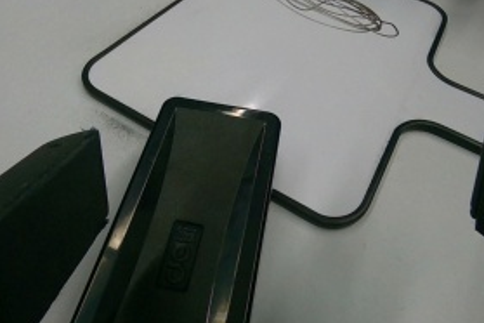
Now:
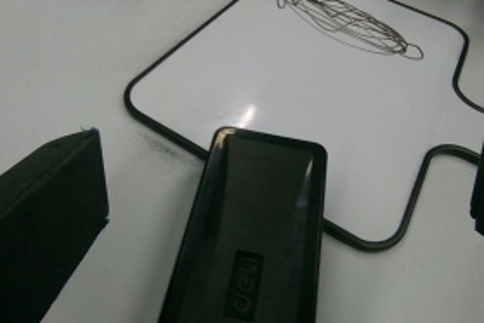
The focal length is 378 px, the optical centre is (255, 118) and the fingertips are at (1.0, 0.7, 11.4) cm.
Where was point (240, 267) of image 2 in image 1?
[177, 237]
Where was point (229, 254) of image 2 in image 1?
[167, 223]
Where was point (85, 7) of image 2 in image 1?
out of view
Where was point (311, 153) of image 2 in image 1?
[264, 123]
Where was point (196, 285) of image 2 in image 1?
[128, 255]
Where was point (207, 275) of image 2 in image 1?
[140, 245]
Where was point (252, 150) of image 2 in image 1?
[201, 120]
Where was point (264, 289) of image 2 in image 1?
[201, 259]
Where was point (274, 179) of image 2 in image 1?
[222, 149]
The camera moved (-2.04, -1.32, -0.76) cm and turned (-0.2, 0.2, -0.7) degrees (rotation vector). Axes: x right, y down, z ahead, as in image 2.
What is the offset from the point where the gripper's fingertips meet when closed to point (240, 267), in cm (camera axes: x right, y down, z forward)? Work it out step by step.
In image 1: (177, 237)
Lens distortion: small
Corrected for the turn = (177, 237) rotated by (0.2, -0.2, 0.7) degrees = (174, 235)
Parallax in x = 174 − 240 = -66 px
Pixels from centre = 174 − 255 = -81 px
Depth = (focal length × move right − pixels from centre × move ahead) / parallax = (378 × (-2.04) − (-81) × (-0.76)) / (-66) = (-771.12 − 61.56) / (-66) = -832.68 / (-66) = 12.6 cm
Right of the camera = (x − centre x) × depth / focal length = (240 − 255) × 12.6 / 378 = -0.5 cm
Down from the camera = (y − centre y) × depth / focal length = (267 − 118) × 12.6 / 378 = 5.0 cm
From the fingertips = (right, down, depth) − fingertips = (-0.5, 5.0, 12.6) − (1.0, 0.7, 11.4) = (-1.5, 4.3, 1.2) cm
Would the fingertips close on that exact spot? no
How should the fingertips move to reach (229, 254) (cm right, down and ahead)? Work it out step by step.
In image 1: (167, 223)
Lens distortion: small
Corrected for the turn = (167, 223) rotated by (0.2, -0.2, 0.7) degrees = (164, 221)
Parallax in x = 164 − 229 = -65 px
Pixels from centre = 164 − 255 = -91 px
Depth = (focal length × move right − pixels from centre × move ahead) / parallax = (378 × (-2.04) − (-91) × (-0.76)) / (-65) = (-771.12 − 69.16) / (-65) = -840.28 / (-65) = 12.9 cm
Right of the camera = (x − centre x) × depth / focal length = (229 − 255) × 12.9 / 378 = -0.9 cm
Down from the camera = (y − centre y) × depth / focal length = (254 − 118) × 12.9 / 378 = 4.6 cm
From the fingertips = (right, down, depth) − fingertips = (-0.9, 4.6, 12.9) − (1.0, 0.7, 11.4) = (-1.9, 3.9, 1.5) cm
Would the fingertips close on that exact spot? no
